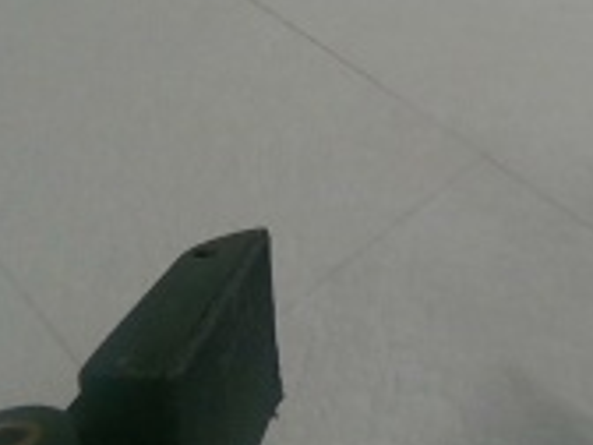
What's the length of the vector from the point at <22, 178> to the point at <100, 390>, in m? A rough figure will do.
0.13 metres.
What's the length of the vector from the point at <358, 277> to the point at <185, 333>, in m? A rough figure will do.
0.09 metres.
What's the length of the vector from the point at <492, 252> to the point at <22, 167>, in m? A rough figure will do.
0.11 metres.
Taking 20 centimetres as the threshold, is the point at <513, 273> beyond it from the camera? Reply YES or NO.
NO.
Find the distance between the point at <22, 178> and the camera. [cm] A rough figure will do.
19 centimetres.
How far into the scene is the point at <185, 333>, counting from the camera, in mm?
75 millimetres.
